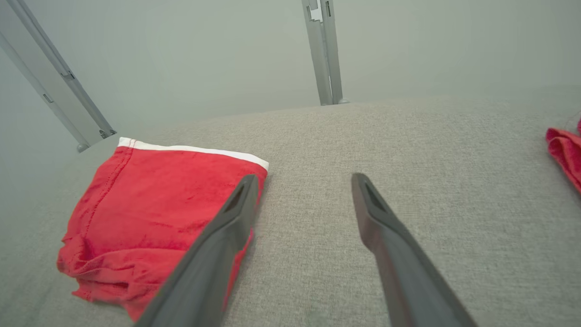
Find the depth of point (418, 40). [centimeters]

Depth: 51.3 cm.

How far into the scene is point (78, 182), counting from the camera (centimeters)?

It's about 37.6 cm away.

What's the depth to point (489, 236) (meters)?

0.159 m or so.

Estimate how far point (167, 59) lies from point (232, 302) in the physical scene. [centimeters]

They're about 77.4 cm apart.

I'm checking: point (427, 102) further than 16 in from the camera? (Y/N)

N

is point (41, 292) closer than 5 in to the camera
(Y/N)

N

